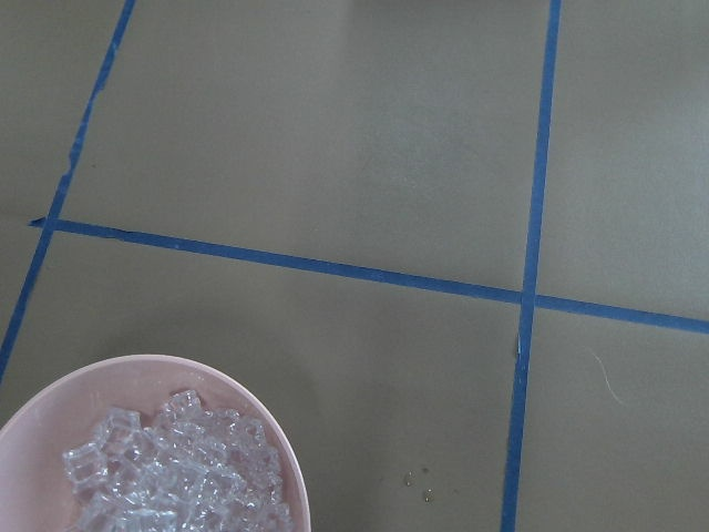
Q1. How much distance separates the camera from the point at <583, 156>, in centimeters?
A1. 43.9

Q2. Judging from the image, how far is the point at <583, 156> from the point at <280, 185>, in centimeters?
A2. 26.0

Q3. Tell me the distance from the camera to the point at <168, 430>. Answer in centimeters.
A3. 35.5

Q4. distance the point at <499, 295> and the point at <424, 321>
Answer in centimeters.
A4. 6.3

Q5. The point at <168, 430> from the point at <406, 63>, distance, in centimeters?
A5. 36.5

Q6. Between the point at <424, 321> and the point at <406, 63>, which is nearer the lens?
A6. point at <424, 321>

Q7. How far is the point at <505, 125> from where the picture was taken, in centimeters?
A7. 44.9

